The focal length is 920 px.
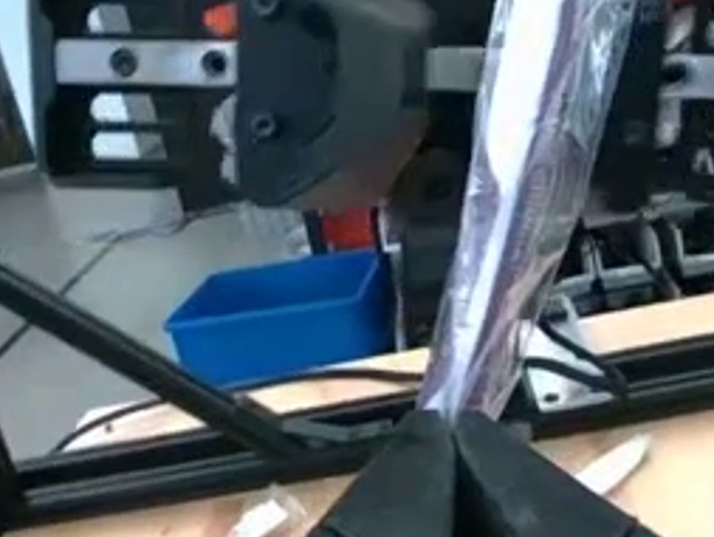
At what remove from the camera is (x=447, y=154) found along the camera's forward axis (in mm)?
214

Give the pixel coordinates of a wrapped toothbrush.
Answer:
(540, 89)

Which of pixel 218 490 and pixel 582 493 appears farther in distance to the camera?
pixel 218 490

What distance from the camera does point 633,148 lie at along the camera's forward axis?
19.0 cm

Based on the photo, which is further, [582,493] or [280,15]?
[280,15]

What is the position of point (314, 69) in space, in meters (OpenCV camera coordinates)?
(-0.009, -0.040, 0.184)

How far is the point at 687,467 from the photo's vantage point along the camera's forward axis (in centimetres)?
53.8

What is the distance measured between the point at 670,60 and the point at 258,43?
89mm

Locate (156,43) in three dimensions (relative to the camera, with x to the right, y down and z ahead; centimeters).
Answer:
(-4.5, -5.0, 20.3)

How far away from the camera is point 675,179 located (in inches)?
8.40

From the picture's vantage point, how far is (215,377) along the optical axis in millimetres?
2289

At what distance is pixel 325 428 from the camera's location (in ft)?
2.08

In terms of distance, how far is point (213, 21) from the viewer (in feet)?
0.69

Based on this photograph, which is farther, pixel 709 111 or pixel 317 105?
pixel 709 111

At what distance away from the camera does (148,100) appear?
0.702 ft

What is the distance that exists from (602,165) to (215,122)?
0.291ft

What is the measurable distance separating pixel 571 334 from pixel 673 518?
0.19m

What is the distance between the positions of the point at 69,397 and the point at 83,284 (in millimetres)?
1114
